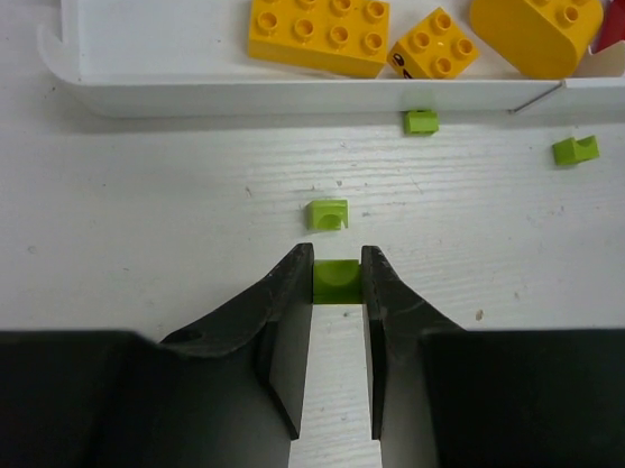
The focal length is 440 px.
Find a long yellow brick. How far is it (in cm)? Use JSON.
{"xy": [320, 25], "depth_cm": 19.8}
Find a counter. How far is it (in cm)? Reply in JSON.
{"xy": [147, 223], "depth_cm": 19.0}
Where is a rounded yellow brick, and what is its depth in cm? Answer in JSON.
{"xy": [534, 12], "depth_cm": 20.8}
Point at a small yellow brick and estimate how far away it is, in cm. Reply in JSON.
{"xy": [433, 44], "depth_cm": 21.2}
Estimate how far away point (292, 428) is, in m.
0.11
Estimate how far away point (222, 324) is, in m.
0.08
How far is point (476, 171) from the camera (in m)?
0.24
